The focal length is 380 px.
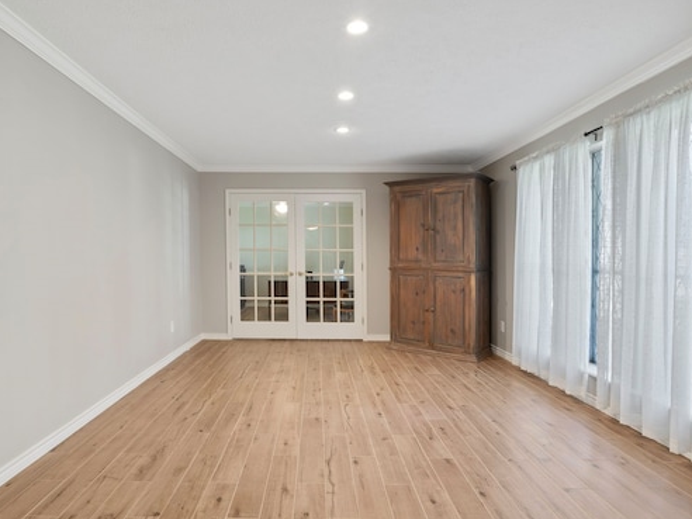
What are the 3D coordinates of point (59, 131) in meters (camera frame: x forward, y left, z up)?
(2.38, 1.85, 0.82)

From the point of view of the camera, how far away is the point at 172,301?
169 inches

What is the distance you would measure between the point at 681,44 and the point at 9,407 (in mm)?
4276

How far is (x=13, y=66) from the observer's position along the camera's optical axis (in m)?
2.01

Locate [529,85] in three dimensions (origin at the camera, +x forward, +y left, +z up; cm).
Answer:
(286, -133, 127)

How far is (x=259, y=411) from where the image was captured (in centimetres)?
291

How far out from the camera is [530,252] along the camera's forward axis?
3923 mm

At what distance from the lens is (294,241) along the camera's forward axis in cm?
537

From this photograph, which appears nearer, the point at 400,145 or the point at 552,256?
the point at 552,256

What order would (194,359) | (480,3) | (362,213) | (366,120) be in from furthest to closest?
1. (362,213)
2. (194,359)
3. (366,120)
4. (480,3)

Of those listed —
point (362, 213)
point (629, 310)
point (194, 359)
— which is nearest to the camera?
point (629, 310)

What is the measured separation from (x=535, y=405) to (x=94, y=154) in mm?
3909

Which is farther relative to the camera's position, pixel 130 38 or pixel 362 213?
pixel 362 213

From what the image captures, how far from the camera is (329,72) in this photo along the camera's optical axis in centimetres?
258

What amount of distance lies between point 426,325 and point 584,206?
2.20 meters

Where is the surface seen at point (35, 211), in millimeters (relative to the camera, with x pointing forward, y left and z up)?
(2160, 1822, 279)

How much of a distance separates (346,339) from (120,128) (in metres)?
3.70

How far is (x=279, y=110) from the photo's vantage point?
3.23m

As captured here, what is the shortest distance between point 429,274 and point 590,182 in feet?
6.55

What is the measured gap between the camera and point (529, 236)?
394cm

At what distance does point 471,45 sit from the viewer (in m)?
2.30

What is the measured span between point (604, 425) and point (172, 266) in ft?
13.9

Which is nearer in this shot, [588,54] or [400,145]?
[588,54]
